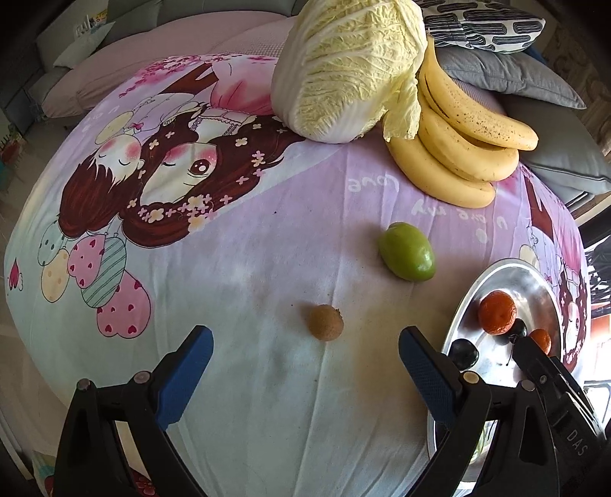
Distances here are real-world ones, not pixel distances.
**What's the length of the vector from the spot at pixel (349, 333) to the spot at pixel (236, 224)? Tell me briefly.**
Estimated: 12.6 cm.

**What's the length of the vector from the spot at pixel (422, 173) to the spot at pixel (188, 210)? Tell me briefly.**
Estimated: 22.3 cm.

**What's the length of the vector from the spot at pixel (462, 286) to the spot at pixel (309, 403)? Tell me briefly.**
Estimated: 16.8 cm.

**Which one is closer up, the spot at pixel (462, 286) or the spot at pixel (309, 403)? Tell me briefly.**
Should be the spot at pixel (309, 403).

